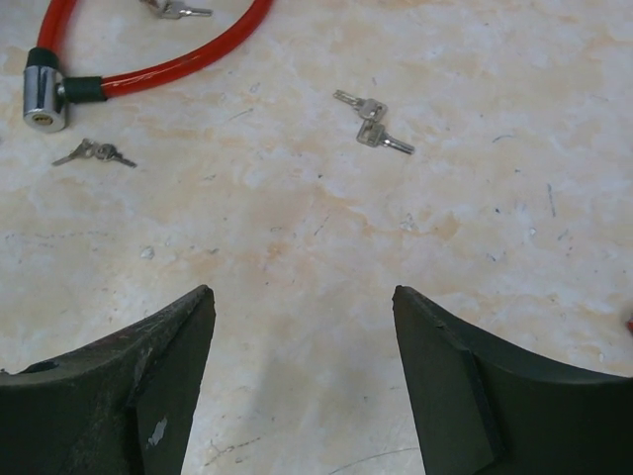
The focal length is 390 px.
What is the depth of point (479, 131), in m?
0.281
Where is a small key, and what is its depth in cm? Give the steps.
Pixel: (372, 134)
Edge pixels: (360, 129), (414, 147)
Size in the image = √((414 − 360)² + (147 − 129)²) = 57 px
Actual size ≈ 4.0 cm
Distance = focal length × actual size / size in the image = 390 × 4.0 / 57 = 27.4 cm
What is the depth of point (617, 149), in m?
0.275
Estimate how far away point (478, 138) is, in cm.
27.9
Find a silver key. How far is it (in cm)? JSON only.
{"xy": [370, 109], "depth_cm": 28.4}
